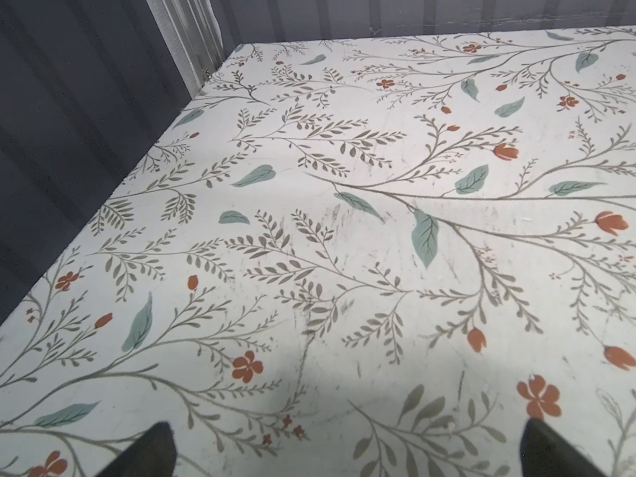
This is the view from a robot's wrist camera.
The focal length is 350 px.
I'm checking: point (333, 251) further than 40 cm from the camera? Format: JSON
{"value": false}
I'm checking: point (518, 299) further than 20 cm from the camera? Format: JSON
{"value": false}
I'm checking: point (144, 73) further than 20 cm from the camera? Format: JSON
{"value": true}
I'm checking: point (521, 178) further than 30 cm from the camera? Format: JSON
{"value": false}
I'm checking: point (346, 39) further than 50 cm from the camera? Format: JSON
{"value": false}
